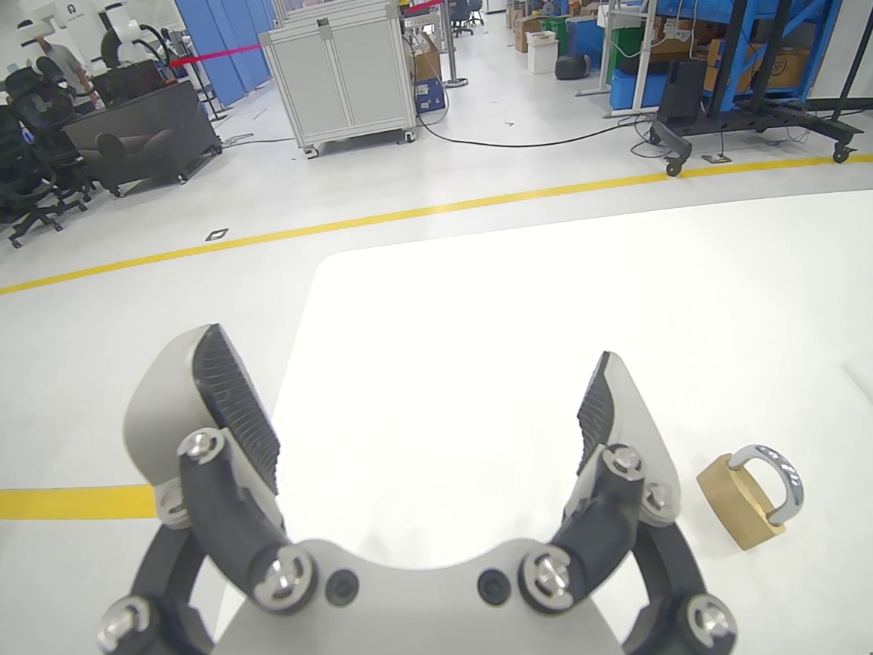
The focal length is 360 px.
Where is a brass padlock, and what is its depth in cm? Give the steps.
Location: (742, 495)
Edges: (732, 453), (780, 534)
Span in the image = sqrt((780 - 732)^2 + (534 - 453)^2) = 94 px
Physical span ≈ 4.8 cm
Depth = focal length * physical span / span in the image = 360 * 4.8 / 94 = 18.4 cm
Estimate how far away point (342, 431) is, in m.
0.288
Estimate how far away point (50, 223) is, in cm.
314.2
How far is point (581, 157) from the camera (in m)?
2.264
